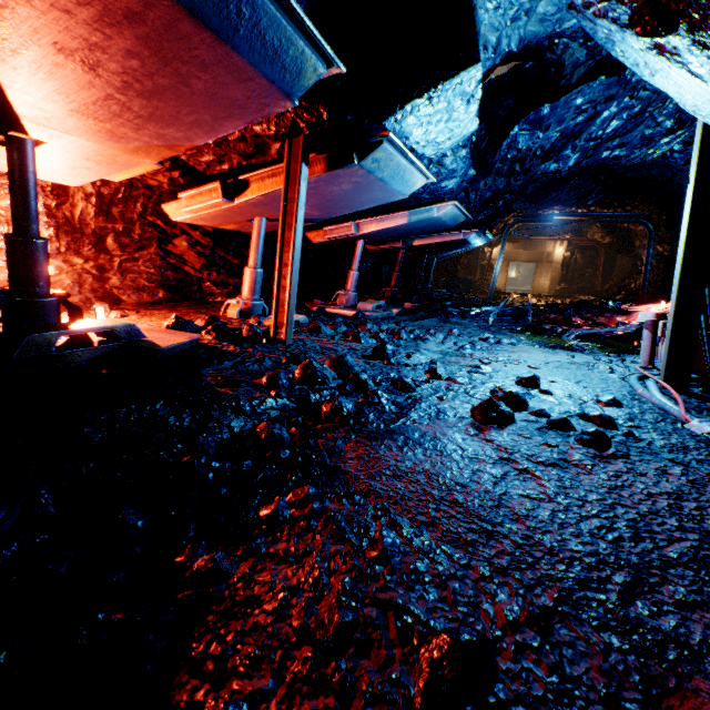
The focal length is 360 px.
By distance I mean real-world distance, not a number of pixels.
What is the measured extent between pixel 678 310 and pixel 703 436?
4.85 feet

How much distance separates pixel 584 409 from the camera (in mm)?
2689

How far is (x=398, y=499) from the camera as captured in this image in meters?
1.59

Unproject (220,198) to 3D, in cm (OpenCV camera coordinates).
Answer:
(-150, -175, 395)

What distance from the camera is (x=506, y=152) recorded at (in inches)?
281

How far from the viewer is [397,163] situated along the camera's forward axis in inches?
149

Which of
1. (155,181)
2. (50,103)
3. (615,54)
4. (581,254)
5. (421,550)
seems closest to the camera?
(421,550)

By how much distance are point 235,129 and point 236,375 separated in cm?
198

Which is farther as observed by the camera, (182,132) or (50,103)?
(182,132)

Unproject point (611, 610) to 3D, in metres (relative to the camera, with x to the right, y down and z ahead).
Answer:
(0.81, 0.80, 1.11)

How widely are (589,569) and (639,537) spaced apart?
0.37 metres

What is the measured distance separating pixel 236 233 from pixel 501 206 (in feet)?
29.9

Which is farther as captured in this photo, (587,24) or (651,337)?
(651,337)

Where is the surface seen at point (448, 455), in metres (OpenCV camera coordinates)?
(0.52, 0.56, 1.99)

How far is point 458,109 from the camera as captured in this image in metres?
3.61

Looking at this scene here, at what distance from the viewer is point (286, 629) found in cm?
101

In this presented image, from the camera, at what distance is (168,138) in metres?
2.84

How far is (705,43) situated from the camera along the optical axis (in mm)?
1715

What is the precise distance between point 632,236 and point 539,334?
44.8 ft

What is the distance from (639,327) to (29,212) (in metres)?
9.56

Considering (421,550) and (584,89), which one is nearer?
(421,550)

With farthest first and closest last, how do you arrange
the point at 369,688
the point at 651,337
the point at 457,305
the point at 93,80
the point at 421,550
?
the point at 457,305, the point at 651,337, the point at 93,80, the point at 421,550, the point at 369,688

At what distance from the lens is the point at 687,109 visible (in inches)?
111
